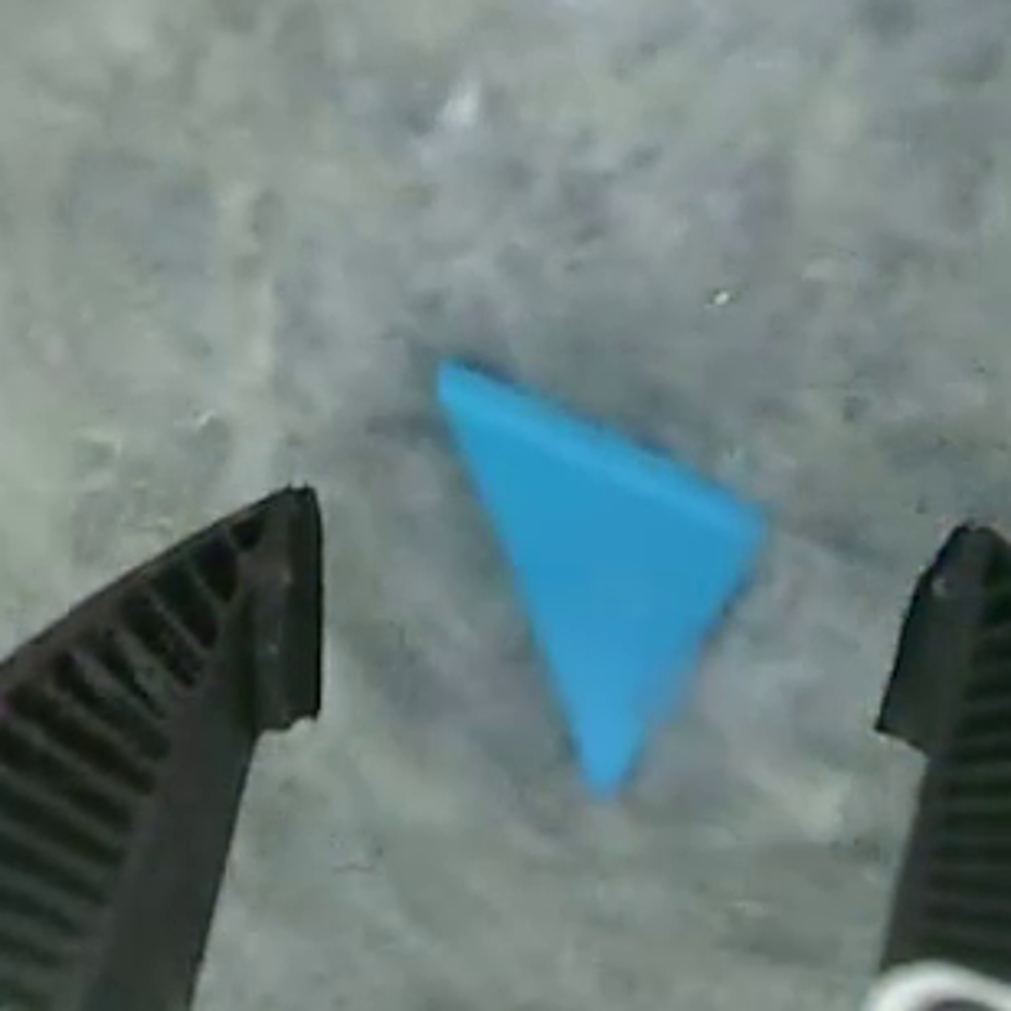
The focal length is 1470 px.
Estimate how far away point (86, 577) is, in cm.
14.5
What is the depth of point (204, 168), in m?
0.137
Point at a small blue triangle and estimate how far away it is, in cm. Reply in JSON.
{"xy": [606, 561], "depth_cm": 14.2}
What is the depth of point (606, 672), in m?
0.145
